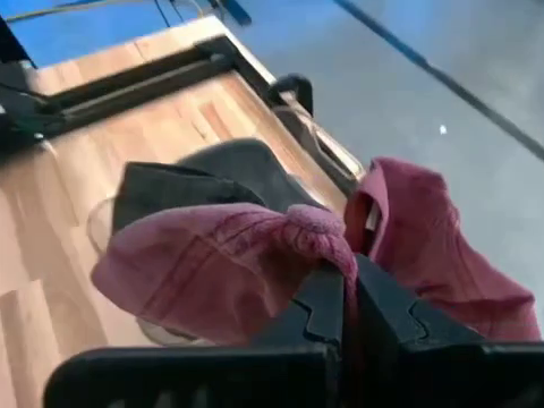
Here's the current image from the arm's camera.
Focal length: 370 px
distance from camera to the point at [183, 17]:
2.37 meters.
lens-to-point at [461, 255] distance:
0.26 meters.
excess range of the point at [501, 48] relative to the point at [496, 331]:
1.75 meters.
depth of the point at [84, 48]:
2.22 meters.
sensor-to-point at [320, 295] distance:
0.08 meters.
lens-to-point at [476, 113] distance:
1.71 meters.
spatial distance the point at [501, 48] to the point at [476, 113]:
0.64 meters.
